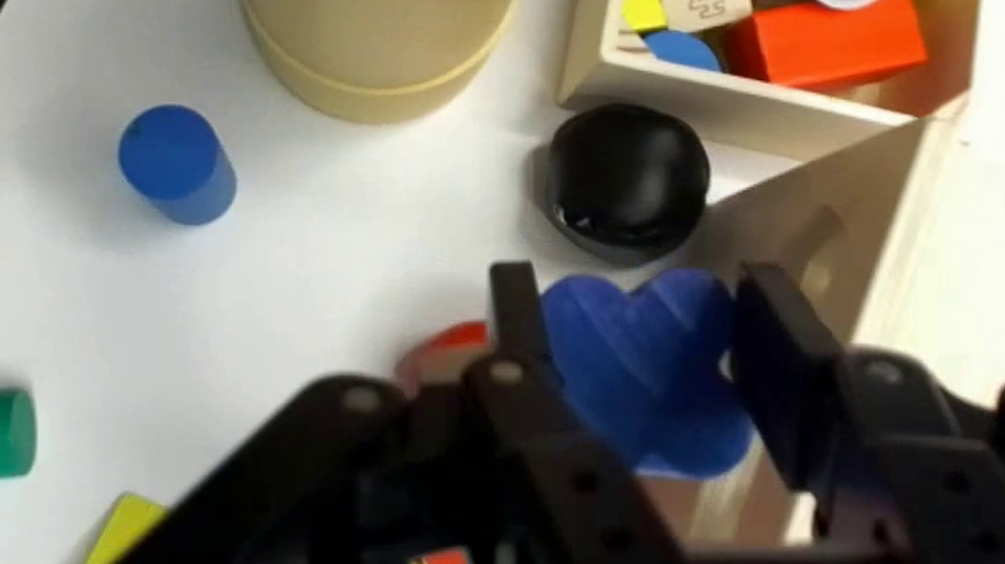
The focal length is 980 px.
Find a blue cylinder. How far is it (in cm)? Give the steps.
Position in the image: (174, 165)
Opposite edges: (146, 198), (213, 131)
Size in the image = √((213 − 146)² + (198 − 131)²) = 95 px
True size ≈ 2.8 cm
Depth = focal length × true size / size in the image = 980 × 2.8 / 95 = 28.9 cm
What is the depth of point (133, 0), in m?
0.365
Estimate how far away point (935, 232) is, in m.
0.241
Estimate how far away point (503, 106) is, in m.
0.378
